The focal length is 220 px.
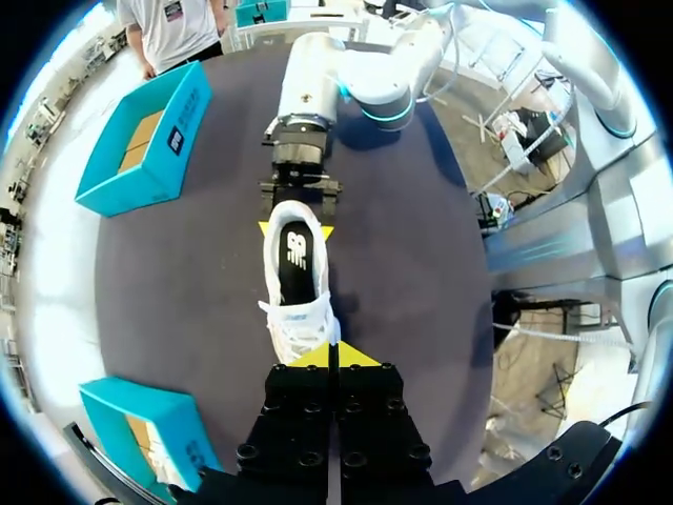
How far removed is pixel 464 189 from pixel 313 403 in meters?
0.529

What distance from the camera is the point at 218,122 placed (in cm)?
42.5

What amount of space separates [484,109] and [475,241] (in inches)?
93.56

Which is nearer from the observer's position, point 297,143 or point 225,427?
point 297,143

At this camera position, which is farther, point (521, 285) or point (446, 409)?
point (521, 285)

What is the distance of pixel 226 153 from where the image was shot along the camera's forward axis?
40.9cm

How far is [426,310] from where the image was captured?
381 mm

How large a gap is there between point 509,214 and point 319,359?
1.230 m

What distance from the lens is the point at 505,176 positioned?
1.425 meters

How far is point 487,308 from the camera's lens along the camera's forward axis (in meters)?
0.393

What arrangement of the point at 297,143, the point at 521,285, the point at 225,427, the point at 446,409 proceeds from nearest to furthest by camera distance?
the point at 297,143 < the point at 225,427 < the point at 446,409 < the point at 521,285

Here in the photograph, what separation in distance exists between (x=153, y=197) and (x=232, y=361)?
1.237 ft

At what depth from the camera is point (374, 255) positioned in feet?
1.287

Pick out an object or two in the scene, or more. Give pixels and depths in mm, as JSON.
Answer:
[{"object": "shoe", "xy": [298, 274], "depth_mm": 343}]

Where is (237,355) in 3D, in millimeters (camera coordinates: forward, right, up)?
(339, -173, -172)

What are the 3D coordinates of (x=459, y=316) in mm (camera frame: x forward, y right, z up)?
(385, 248, -117)

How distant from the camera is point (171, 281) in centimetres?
35.0

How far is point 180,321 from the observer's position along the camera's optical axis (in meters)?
0.339
